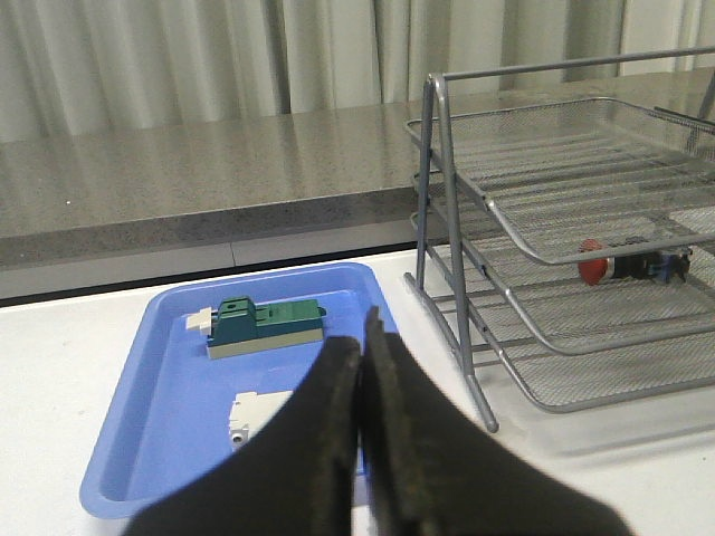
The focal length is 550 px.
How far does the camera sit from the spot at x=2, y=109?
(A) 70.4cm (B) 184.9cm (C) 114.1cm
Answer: (C) 114.1cm
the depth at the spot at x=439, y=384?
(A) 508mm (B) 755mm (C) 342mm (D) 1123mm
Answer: (A) 508mm
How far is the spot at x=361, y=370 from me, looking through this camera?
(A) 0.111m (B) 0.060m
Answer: (A) 0.111m
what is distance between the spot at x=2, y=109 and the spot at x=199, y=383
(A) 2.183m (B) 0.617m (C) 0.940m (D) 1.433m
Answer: (C) 0.940m
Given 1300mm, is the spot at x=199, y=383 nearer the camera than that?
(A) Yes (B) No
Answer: (A) Yes
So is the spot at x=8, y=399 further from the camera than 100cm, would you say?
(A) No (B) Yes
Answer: (A) No
